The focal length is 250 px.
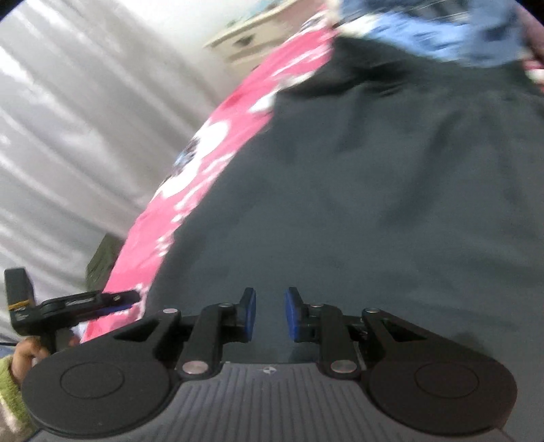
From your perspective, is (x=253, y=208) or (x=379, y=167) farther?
(x=253, y=208)

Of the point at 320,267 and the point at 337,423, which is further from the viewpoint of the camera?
the point at 320,267

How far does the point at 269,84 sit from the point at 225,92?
1.165 m

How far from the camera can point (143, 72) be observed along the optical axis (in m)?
0.974

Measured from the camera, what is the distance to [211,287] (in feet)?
0.898

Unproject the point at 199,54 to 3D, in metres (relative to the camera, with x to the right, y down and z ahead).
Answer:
(-0.410, -1.027, 1.156)

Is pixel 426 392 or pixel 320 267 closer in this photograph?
pixel 426 392

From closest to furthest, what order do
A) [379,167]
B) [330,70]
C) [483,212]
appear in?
[483,212] < [379,167] < [330,70]

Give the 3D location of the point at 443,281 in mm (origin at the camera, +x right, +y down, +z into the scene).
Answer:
(128, 35, 154)

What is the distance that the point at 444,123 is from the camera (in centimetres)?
19.8

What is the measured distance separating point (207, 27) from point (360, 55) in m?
1.373

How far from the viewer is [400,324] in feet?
0.242

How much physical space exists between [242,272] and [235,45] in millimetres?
1261

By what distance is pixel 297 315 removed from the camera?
0.095 m

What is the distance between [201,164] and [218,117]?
0.132 meters

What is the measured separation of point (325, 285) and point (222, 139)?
327 millimetres

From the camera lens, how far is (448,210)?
172 mm

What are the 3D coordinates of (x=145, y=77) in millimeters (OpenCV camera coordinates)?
(-631, -784, 986)

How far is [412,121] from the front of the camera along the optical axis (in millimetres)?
226

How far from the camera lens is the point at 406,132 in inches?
8.97

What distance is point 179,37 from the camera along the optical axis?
1033mm

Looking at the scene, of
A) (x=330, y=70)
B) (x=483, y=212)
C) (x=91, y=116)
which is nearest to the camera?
(x=483, y=212)
